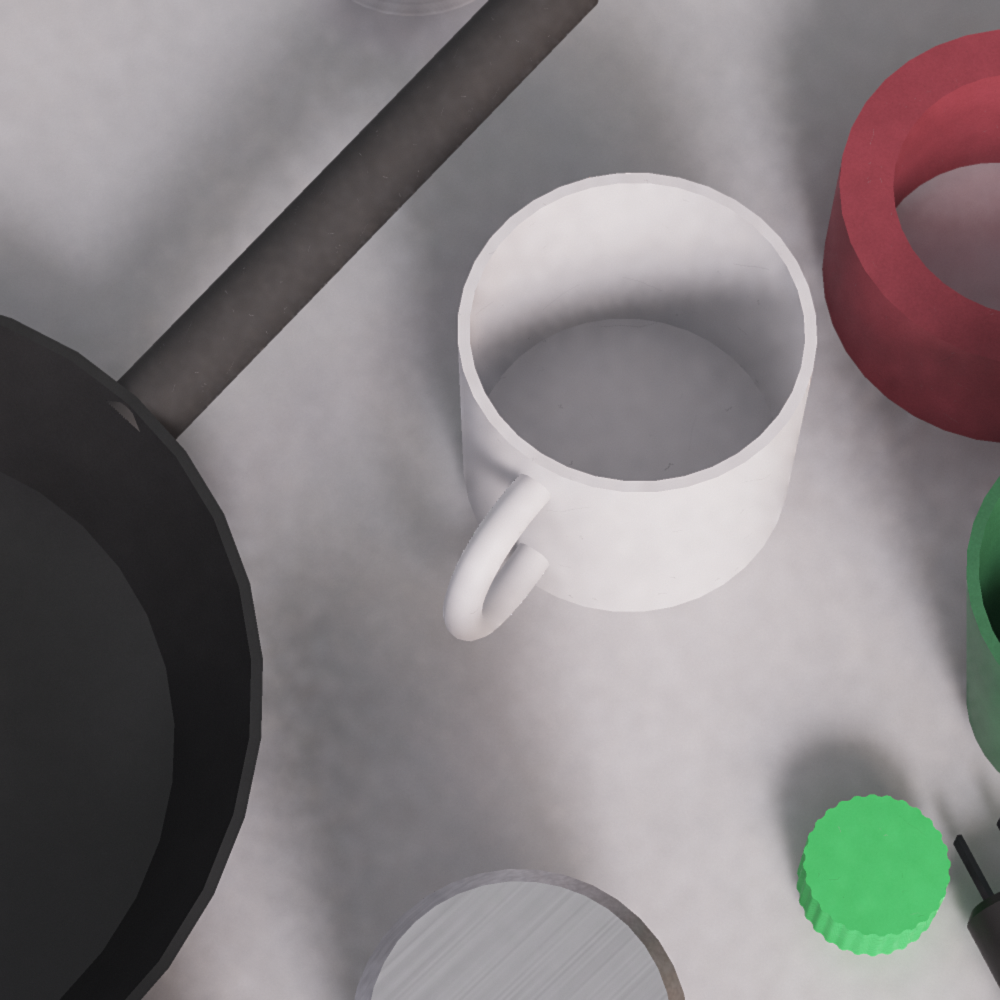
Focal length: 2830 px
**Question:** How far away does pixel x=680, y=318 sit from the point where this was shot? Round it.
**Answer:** 79 centimeters

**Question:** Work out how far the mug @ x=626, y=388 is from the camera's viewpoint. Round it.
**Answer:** 79 centimeters

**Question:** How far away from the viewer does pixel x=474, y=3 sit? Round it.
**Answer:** 85 centimeters

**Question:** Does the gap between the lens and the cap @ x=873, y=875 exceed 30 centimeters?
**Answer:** yes

